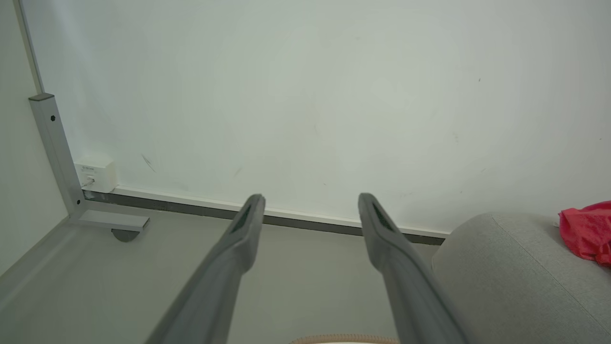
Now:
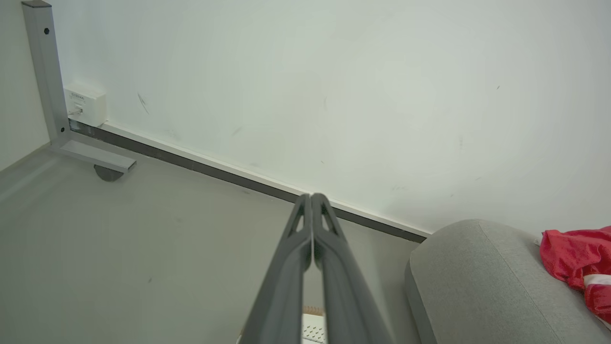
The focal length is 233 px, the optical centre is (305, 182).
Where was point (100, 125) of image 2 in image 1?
[112, 190]
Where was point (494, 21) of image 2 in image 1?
[458, 22]
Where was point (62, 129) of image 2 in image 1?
[78, 201]
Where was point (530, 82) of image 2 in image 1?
[508, 69]
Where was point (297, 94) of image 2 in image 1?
[287, 127]
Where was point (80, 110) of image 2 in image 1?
[92, 180]
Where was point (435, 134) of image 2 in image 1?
[428, 136]
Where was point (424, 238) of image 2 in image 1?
[442, 239]
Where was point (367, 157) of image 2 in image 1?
[368, 171]
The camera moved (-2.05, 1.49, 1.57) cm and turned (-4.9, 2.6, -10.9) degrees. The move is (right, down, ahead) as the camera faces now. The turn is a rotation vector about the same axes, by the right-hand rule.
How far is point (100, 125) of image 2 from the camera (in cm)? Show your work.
Same point in image 1: (112, 190)
Lens distortion: too large to triangulate
Depth by eye ~ 65.2 cm
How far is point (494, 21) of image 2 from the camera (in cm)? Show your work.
Same point in image 1: (458, 22)
Lens distortion: too large to triangulate
Depth by eye ~ 51.2 cm
